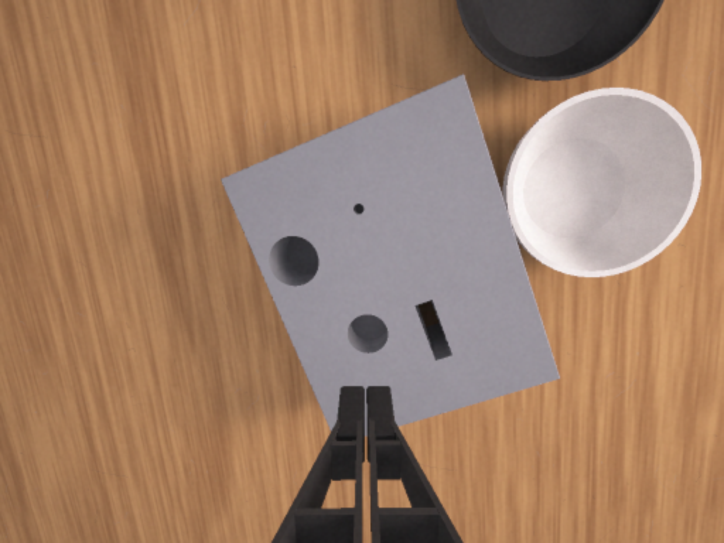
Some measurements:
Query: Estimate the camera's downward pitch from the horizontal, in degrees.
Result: About 78 deg.
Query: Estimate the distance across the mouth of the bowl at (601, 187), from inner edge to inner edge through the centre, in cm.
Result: About 8 cm.
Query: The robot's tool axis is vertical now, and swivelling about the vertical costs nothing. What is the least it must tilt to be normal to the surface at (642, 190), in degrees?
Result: About 44 deg.
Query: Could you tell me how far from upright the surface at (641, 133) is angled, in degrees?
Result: About 33 deg.
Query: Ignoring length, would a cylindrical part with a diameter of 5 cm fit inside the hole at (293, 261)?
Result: No.
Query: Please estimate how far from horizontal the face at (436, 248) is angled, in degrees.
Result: About 0 deg.
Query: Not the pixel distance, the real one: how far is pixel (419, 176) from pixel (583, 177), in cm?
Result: About 10 cm.
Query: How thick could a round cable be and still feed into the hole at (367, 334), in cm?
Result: About 2 cm.
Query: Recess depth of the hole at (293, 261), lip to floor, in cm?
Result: About 3 cm.
